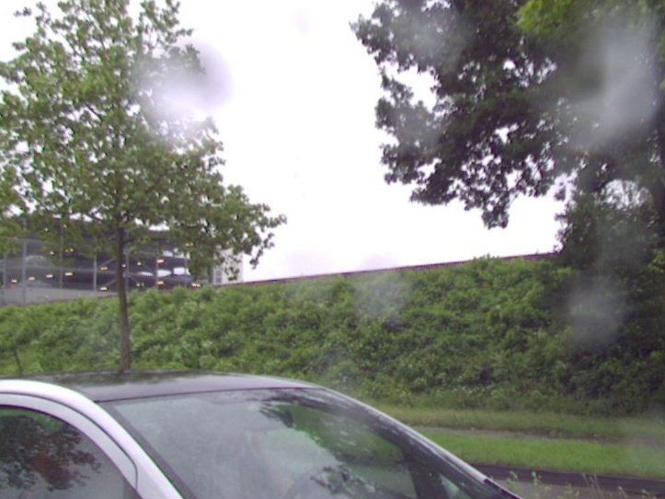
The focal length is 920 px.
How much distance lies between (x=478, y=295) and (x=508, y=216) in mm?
11911

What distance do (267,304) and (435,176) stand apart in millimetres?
19158

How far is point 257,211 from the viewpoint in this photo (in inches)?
999

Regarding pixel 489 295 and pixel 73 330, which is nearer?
pixel 489 295

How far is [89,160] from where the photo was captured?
2381 cm

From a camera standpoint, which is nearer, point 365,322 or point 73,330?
point 365,322

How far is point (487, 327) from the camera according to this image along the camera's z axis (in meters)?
32.6

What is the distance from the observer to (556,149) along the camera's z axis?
20258mm

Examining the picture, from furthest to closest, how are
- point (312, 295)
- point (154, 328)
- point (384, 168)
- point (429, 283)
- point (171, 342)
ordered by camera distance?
point (154, 328) > point (171, 342) > point (312, 295) > point (429, 283) > point (384, 168)

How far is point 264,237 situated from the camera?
2571cm

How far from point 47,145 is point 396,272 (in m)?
22.6

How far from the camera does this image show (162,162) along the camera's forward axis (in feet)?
70.4

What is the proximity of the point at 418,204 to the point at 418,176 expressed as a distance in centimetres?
91

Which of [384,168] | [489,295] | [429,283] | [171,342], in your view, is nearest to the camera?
[384,168]

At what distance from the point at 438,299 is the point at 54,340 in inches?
983

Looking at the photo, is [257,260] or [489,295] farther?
[489,295]

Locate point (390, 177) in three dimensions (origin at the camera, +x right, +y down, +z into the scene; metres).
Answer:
(1.60, -1.89, 25.26)

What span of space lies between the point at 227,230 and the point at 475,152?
7.61 metres

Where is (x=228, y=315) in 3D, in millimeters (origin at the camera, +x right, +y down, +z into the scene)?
(-4928, 3072, 43518)

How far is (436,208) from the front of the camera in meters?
26.3

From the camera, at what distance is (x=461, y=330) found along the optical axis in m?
33.7

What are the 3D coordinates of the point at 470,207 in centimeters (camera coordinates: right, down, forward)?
(396, -114, 2636)

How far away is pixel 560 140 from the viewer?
20.2 m
